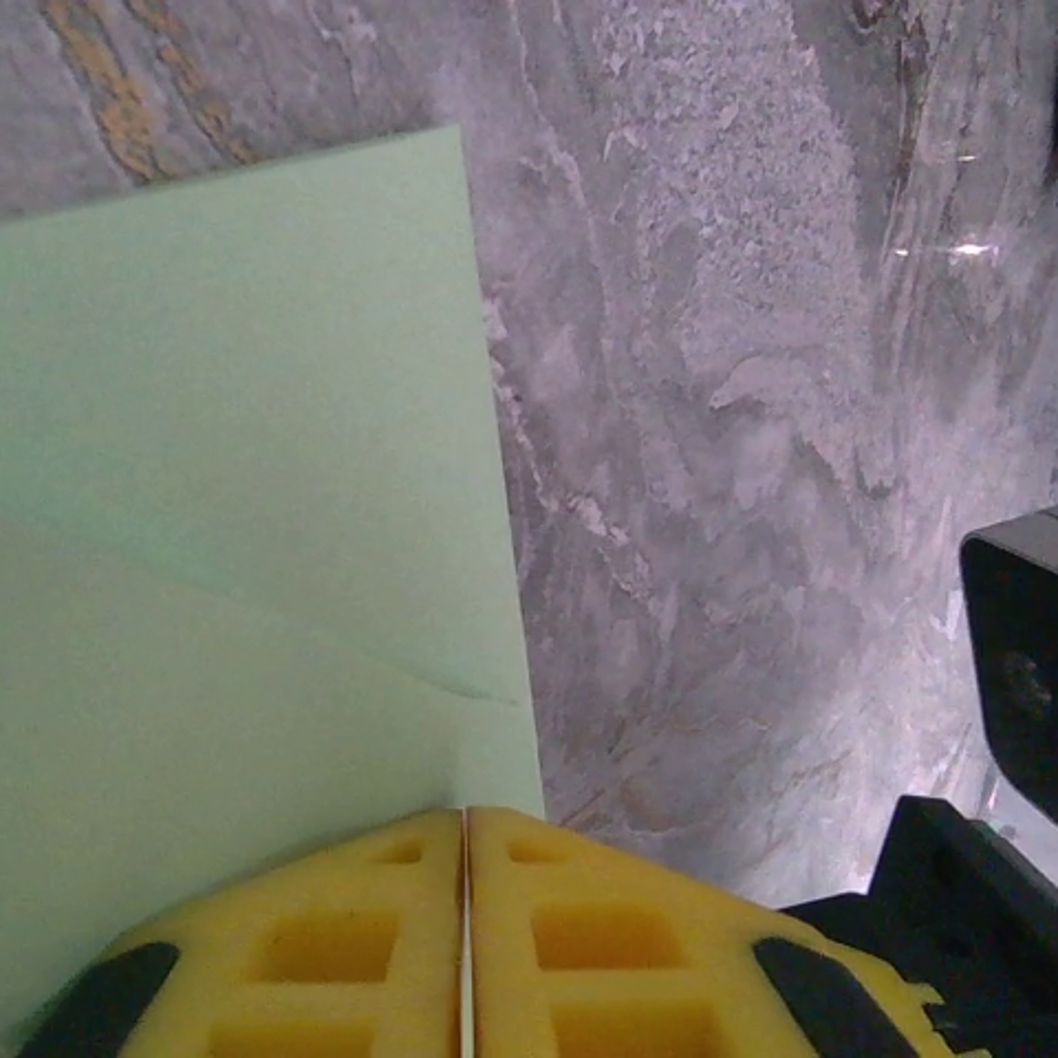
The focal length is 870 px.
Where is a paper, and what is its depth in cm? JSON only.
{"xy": [124, 607], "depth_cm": 6.1}
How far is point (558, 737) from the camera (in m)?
0.115
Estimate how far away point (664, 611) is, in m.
0.132
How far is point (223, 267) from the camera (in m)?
0.062
